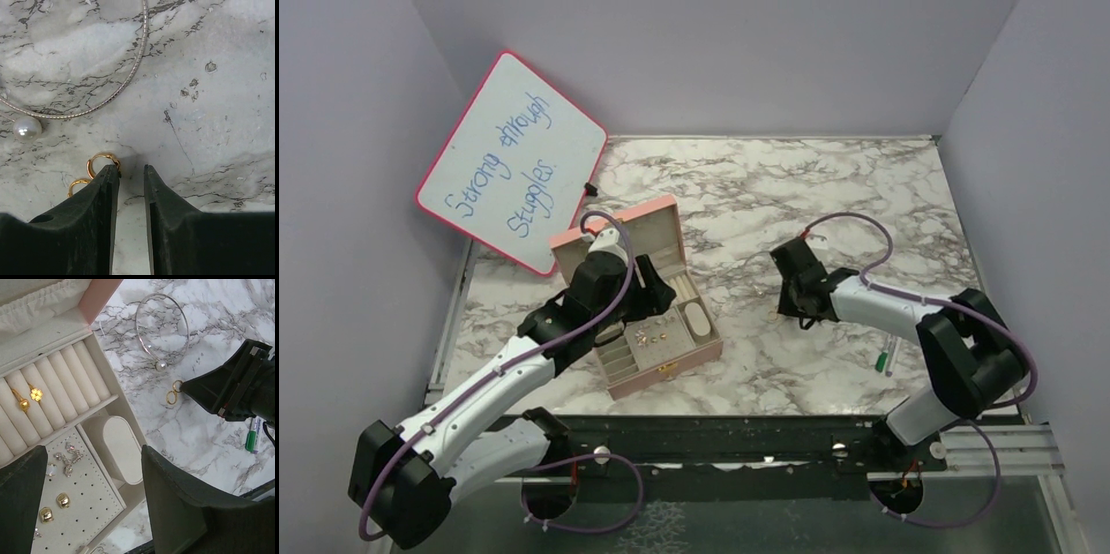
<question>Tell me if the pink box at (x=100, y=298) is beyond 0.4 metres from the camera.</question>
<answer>nope</answer>
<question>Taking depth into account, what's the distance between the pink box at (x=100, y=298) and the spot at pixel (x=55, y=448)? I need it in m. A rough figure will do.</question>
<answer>0.12</answer>
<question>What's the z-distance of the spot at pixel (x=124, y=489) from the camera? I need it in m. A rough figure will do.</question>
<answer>0.25</answer>
